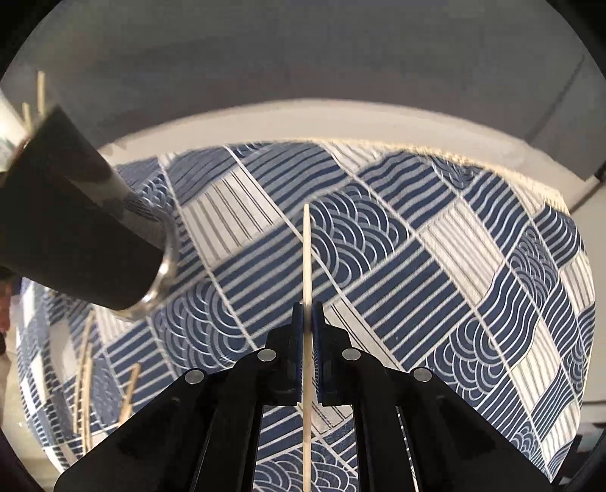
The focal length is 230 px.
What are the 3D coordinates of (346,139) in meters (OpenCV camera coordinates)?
(0.046, -0.113, 0.210)

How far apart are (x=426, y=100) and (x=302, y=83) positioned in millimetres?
156

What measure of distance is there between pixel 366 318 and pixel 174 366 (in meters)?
0.152

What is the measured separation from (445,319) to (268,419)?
146 mm

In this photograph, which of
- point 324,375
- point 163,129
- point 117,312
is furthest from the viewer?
point 163,129

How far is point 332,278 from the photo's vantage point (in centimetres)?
16.3

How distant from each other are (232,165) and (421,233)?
18.3 cm

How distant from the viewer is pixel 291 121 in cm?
23.3

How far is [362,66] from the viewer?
0.629 ft

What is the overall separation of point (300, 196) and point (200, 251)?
0.095 meters

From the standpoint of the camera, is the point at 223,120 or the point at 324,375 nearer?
the point at 324,375

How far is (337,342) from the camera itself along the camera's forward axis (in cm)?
8.8

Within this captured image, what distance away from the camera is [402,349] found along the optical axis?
14.0 cm

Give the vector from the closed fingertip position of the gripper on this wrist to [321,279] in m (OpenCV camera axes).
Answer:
(0.013, -0.017, 0.034)

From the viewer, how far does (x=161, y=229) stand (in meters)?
0.178

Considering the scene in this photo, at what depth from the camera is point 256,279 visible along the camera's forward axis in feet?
0.554

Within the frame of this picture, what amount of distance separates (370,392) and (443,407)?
0.083 feet

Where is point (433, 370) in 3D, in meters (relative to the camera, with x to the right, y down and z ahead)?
(0.094, 0.084, 0.131)

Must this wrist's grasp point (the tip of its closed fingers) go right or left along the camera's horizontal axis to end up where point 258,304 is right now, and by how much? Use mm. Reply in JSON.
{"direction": "left", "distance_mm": 32}

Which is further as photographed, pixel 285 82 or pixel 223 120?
pixel 223 120

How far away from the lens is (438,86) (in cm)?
18.8

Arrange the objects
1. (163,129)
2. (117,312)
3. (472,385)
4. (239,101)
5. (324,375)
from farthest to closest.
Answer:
(163,129) > (239,101) > (117,312) > (472,385) > (324,375)

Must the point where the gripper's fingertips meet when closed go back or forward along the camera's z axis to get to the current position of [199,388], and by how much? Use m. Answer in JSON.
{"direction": "back", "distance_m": 0.071}

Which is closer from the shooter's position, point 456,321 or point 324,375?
point 324,375

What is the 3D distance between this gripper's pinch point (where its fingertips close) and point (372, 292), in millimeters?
56

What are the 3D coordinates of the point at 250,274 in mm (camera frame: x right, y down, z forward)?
(-37, 17, 171)

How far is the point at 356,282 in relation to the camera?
0.160 metres
